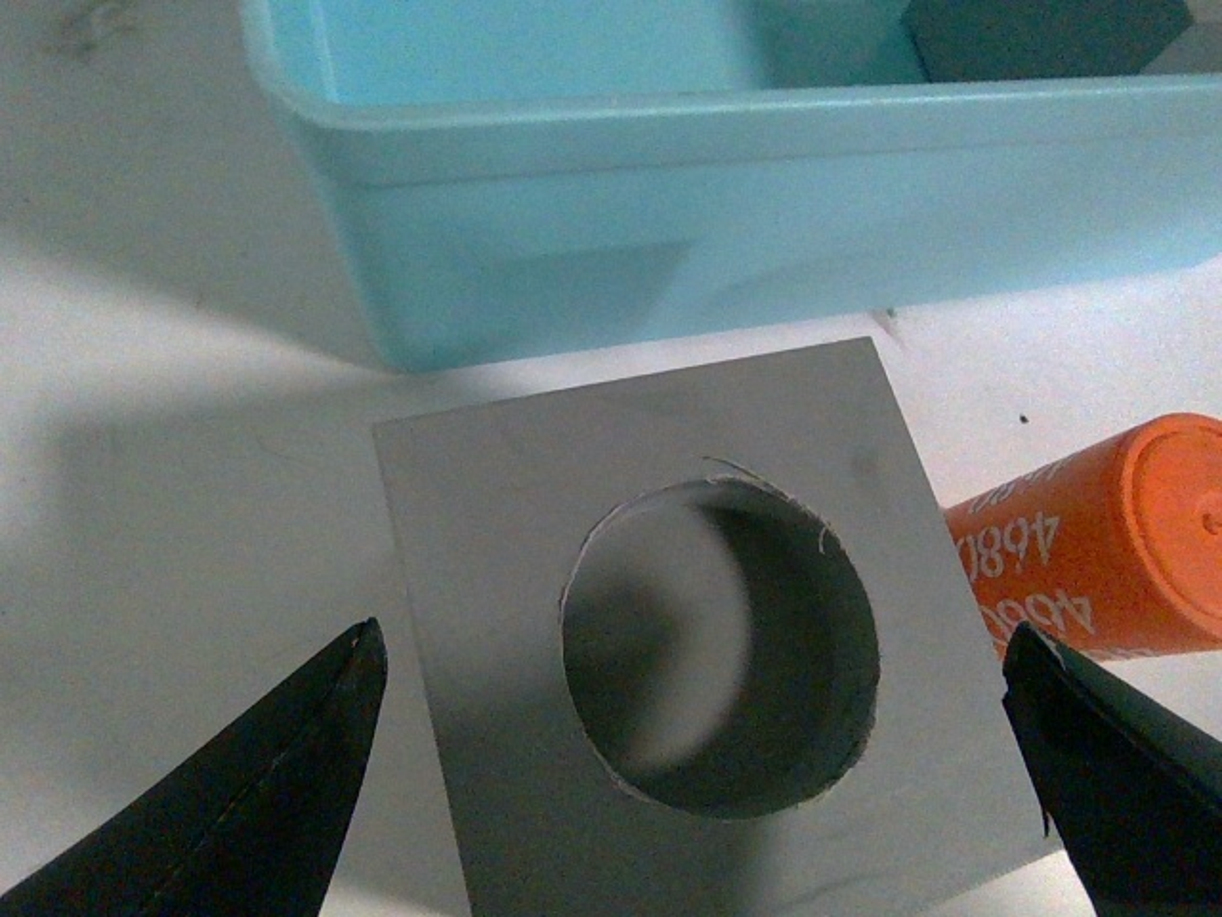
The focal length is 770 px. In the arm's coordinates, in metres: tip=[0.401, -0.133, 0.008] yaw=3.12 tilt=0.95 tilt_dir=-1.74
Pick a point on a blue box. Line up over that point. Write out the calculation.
Blue box: at (573, 213)
Going straight down, the gripper lands at: (636, 656)
Error right in the picture ≈ -0.015 m
Error up in the picture ≈ 0.077 m
Picture right, in the arm's axes = (cos(yaw), sin(yaw)) = (cos(3.12), sin(3.12)) = (-1.000, 0.022)
Picture up, in the arm's axes = (-sin(yaw), cos(yaw)) = (-0.022, -1.000)
Move = error right * picture right + error up * picture up = -0.015 * (-1.000, 0.022) + 0.077 * (-0.022, -1.000) = (0.013, -0.077) m
Target = tip + move = (0.401, -0.133) + (0.013, -0.077) = (0.414, -0.210) m
Length of the move = sqrt(0.013^2 + (-0.077)^2) = 0.078 m
Lined up before the move (within 0.02 m)? 0.078 >= 0.02, so no
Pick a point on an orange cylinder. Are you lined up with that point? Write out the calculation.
Orange cylinder: at (1096, 545)
Going straight down, the gripper lands at: (636, 656)
Error right in the picture ≈ 0.090 m
Error up in the picture ≈ 0.026 m
Picture right, in the arm's axes = (cos(yaw), sin(yaw)) = (cos(3.12), sin(3.12)) = (-1.000, 0.022)
Picture up, in the arm's axes = (-sin(yaw), cos(yaw)) = (-0.022, -1.000)
Move = error right * picture right + error up * picture up = 0.090 * (-1.000, 0.022) + 0.026 * (-0.022, -1.000) = (-0.091, -0.024) m
Target = tip + move = (0.401, -0.133) + (-0.091, -0.024) = (0.310, -0.157) m
Length of the move = sqrt((-0.091)^2 + (-0.024)^2) = 0.094 m
Lined up (within 0.02 m)? 0.094 >= 0.02, so no
